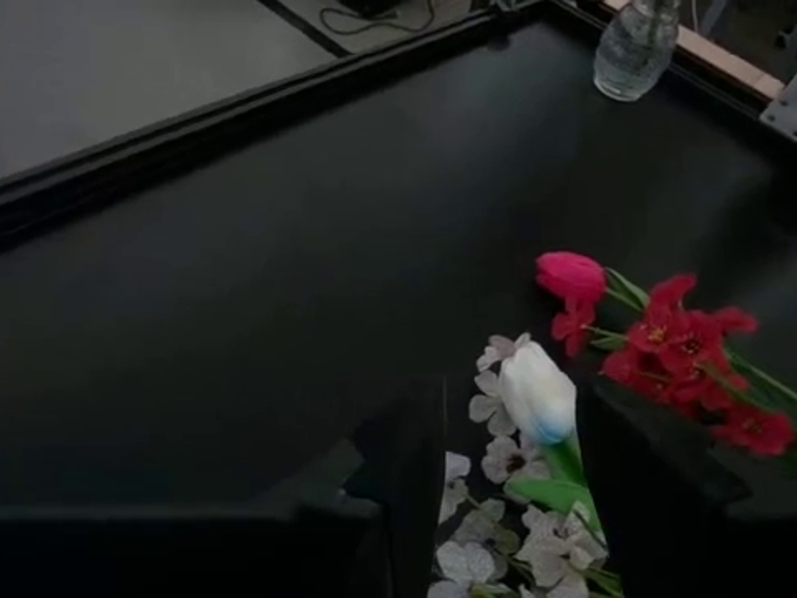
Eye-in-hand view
Q1. What lateral offset separates the white tulip from the gripper's fingertips? Round it. Reply in plain English.
A1. The side offset from the fingertips to the white tulip works out to 2cm to the right.

Q2. How far are the gripper fingertips from the white bloom at (512, 462)? Round it. Reply in plain English.
A2. The separation between the fingertips and the white bloom at (512, 462) measures 18cm.

Q3. From the camera, how far is the white tulip? Round it. Reply in plain English.
A3. In camera coordinates, the white tulip has a depth of 25cm.

